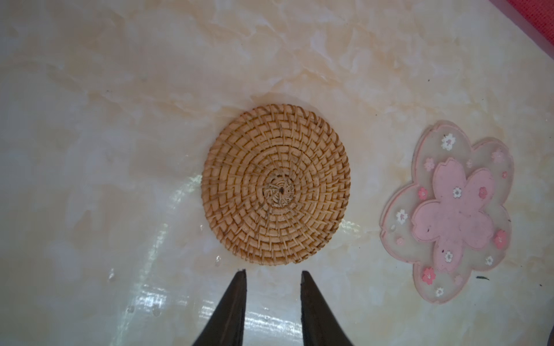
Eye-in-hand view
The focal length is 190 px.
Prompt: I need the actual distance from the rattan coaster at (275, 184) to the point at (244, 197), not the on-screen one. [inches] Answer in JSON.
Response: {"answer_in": 0.9}

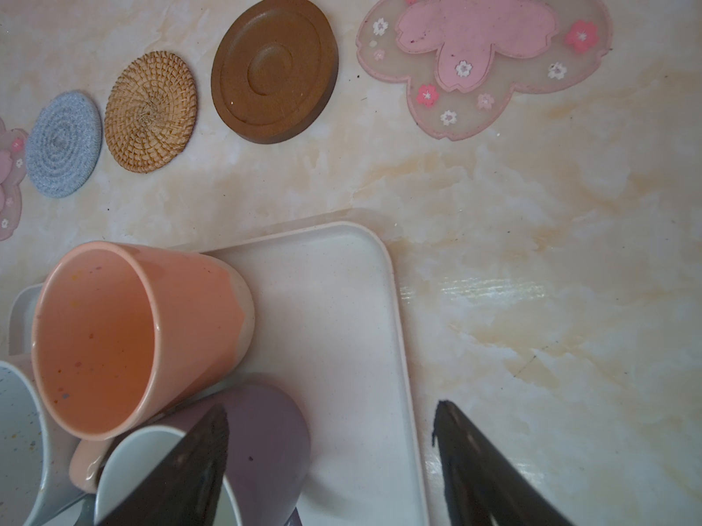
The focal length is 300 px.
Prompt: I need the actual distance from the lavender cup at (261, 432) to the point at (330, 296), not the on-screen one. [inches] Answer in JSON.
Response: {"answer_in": 3.5}

